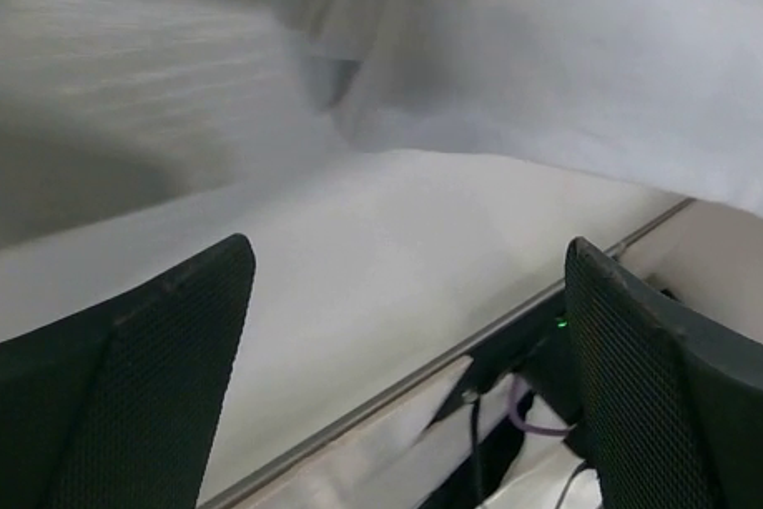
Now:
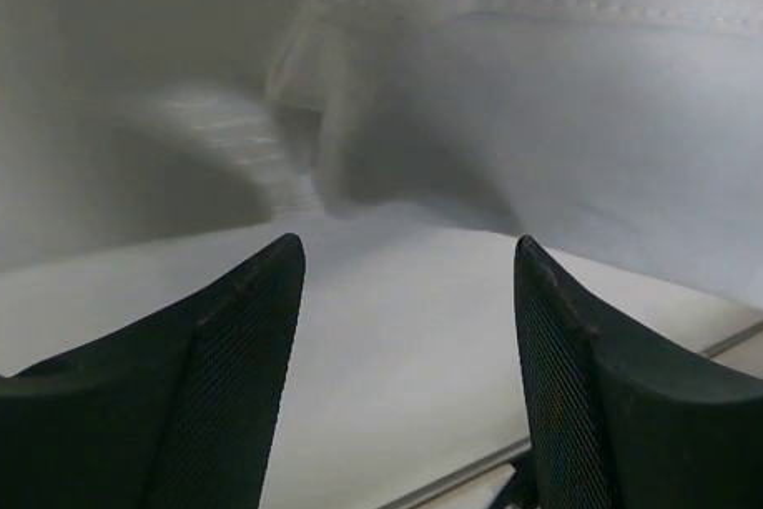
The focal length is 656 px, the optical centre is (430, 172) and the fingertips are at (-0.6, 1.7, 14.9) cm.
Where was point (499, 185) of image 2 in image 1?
[516, 117]
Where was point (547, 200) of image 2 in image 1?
[555, 128]
